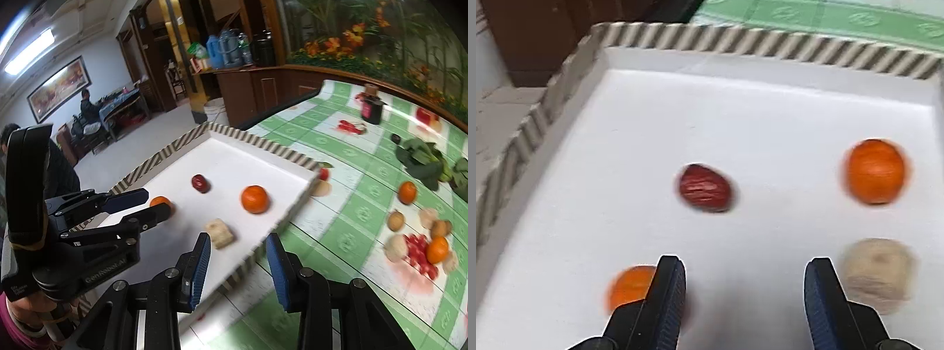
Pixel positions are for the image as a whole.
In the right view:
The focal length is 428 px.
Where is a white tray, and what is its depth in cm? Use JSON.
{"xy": [762, 42], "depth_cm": 25.3}
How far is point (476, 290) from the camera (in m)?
0.163
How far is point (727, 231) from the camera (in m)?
0.199
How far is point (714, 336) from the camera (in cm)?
16.5
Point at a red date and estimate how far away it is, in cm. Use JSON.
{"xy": [704, 189], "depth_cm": 19.7}
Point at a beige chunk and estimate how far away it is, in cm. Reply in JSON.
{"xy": [877, 278], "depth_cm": 15.5}
